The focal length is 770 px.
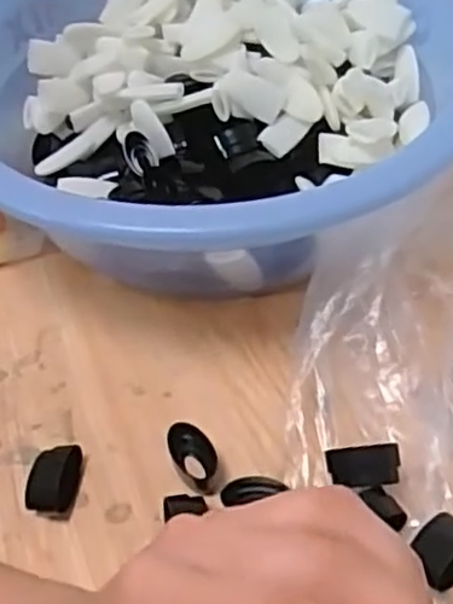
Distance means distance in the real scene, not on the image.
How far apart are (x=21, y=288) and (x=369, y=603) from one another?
345 mm

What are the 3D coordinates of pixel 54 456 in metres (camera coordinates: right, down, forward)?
(-0.085, 0.074, 0.397)

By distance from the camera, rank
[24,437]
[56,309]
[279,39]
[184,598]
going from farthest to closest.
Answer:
[279,39], [56,309], [24,437], [184,598]

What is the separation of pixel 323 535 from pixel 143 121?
356 mm

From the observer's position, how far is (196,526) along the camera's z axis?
0.757ft

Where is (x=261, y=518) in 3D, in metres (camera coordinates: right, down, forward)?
(0.010, 0.060, 0.229)

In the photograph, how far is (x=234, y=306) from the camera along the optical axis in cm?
47.5

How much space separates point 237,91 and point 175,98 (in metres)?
0.042

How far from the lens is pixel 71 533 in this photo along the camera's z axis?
391 mm

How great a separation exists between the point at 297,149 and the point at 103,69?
0.156 meters

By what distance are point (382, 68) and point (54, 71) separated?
9.26 inches

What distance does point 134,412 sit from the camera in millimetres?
428

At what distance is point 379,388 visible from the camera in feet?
1.368

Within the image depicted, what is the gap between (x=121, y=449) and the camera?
415 millimetres

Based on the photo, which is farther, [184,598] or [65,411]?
[65,411]

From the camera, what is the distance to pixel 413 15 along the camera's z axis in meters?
0.509

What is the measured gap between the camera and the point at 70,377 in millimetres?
444

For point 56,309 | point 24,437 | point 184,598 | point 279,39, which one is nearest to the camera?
point 184,598

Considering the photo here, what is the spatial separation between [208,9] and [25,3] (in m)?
0.135

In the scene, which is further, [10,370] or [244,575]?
[10,370]

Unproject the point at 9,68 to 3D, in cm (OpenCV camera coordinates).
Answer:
(-15.5, -16.5, 53.2)

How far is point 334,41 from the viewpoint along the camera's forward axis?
51.4 cm

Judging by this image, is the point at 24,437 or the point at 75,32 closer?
the point at 24,437
